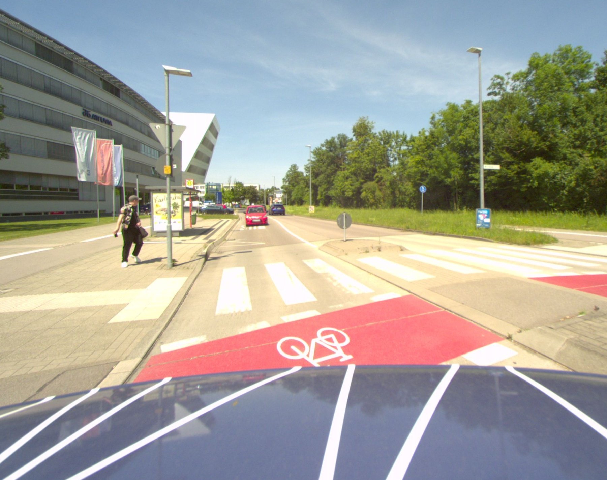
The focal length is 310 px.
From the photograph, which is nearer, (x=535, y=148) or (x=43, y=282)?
(x=43, y=282)

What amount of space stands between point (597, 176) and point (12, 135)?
151 feet

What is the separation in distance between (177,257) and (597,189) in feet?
72.5

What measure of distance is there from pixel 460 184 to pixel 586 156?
34.4 ft

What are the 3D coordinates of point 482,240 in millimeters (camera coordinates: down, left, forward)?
(57, -7632, 11945)

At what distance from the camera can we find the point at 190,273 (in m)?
8.68

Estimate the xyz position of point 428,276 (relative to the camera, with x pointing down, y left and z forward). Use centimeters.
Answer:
(79, -274, 636)

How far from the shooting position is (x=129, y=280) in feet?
26.0

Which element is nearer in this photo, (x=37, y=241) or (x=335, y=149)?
(x=37, y=241)

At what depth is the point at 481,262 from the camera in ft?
25.9

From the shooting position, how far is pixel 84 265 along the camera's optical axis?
9482mm

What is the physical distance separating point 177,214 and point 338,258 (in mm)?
9403

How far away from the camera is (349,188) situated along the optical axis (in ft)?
176

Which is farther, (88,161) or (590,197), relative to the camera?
(88,161)

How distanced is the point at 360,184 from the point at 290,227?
29.6 meters

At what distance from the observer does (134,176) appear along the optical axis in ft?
161

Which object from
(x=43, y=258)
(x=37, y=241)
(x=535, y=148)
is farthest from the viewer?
(x=535, y=148)

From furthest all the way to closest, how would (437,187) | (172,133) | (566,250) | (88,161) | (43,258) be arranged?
(437,187), (88,161), (43,258), (566,250), (172,133)

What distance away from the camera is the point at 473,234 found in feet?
41.8

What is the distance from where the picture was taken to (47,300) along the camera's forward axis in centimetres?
641

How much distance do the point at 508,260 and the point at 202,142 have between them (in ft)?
276

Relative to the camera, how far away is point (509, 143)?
65.9 feet

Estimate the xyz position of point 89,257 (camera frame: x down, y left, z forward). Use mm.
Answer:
(463, 6460, 10882)
